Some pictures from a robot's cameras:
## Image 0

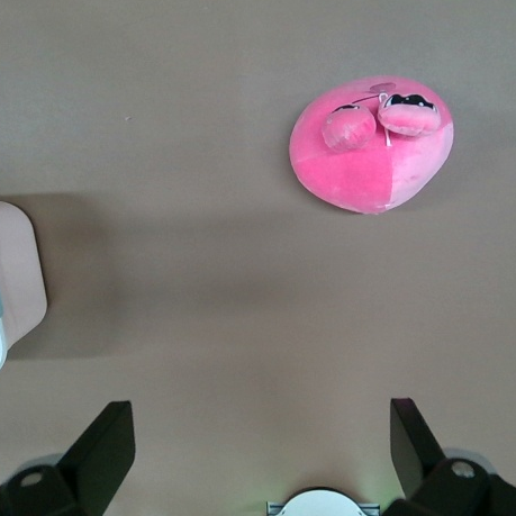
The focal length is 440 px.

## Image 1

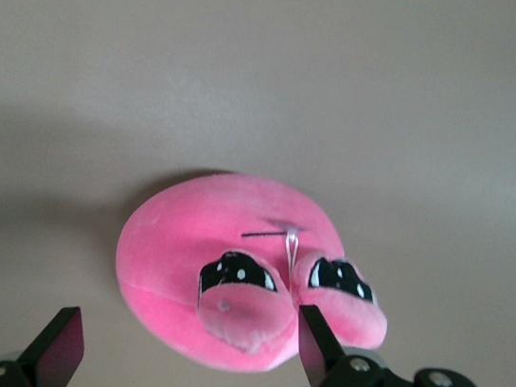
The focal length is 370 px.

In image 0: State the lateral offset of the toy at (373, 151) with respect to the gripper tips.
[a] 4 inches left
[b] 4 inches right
b

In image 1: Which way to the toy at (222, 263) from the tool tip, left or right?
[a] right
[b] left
a

